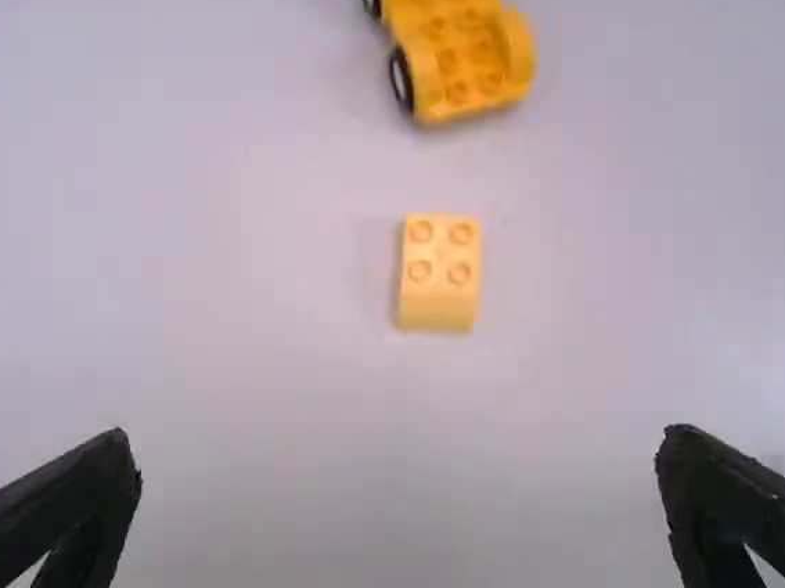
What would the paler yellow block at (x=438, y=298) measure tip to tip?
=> 1.9 inches.
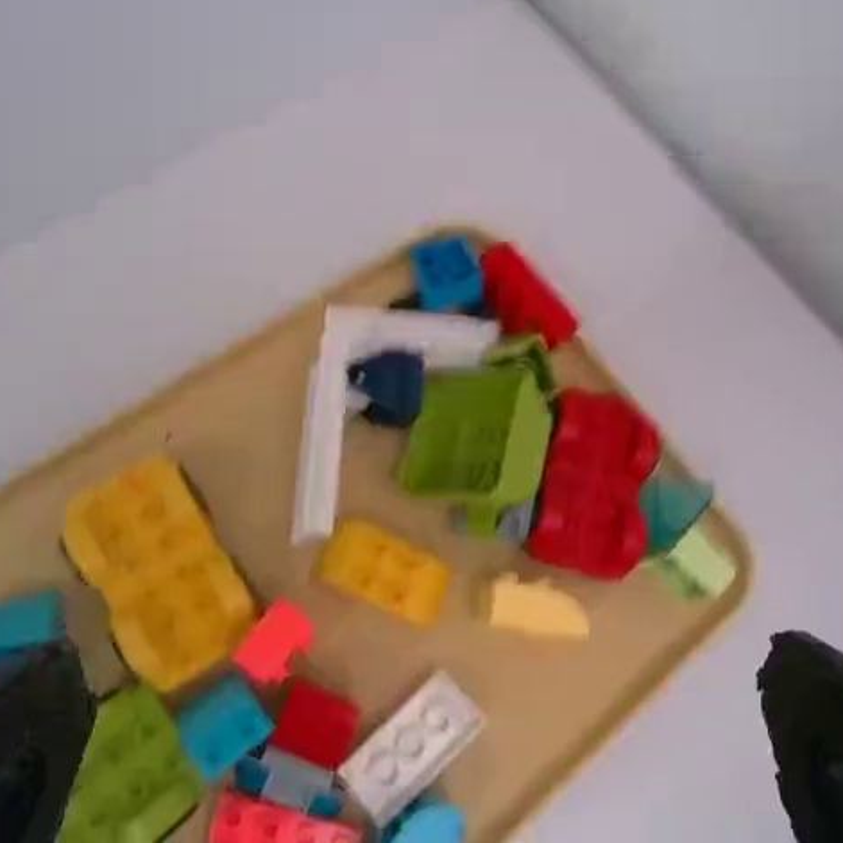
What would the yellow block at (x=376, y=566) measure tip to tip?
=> 2.4 inches.
